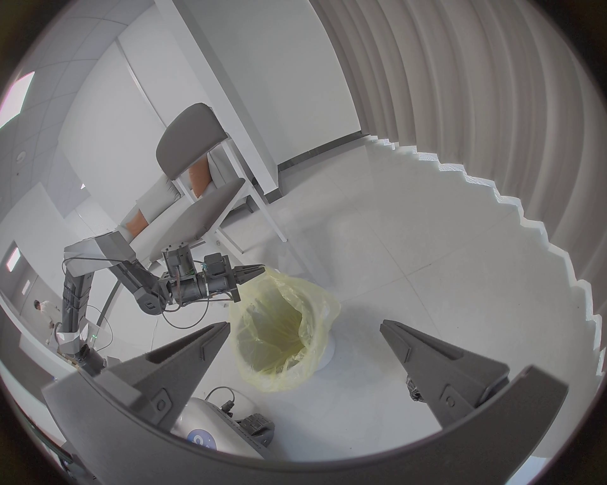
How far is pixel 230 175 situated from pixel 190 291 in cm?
114.4

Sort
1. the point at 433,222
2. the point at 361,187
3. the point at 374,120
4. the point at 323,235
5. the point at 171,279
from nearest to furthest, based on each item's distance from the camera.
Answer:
1. the point at 171,279
2. the point at 433,222
3. the point at 323,235
4. the point at 361,187
5. the point at 374,120

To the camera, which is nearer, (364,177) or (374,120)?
(364,177)

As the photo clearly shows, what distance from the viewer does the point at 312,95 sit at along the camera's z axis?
1.401m

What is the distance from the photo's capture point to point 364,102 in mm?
1318

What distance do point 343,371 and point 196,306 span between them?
91.2cm

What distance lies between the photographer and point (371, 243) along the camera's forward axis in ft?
2.263

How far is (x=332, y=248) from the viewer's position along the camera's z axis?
30.05 inches

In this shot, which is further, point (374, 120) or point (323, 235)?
point (374, 120)

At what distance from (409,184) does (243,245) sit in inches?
45.61

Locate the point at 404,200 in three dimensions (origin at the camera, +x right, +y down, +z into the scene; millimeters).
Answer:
(547, -229, 778)

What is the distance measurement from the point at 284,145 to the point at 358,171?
1033mm

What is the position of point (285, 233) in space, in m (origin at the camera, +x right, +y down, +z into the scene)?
(-0.106, -0.063, 1.006)

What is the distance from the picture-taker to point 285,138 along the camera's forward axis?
66.54 inches

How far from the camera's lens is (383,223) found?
2.430 feet

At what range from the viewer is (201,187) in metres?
1.129

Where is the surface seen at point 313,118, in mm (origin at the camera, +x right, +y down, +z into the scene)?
(121, -1405, 1574)

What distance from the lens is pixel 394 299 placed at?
19.47 inches

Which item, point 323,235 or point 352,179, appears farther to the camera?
point 352,179

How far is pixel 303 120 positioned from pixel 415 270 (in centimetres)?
185.5

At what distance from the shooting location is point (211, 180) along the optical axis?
118.0 centimetres

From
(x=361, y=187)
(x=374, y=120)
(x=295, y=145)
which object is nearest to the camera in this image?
(x=361, y=187)

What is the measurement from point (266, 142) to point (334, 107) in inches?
35.14
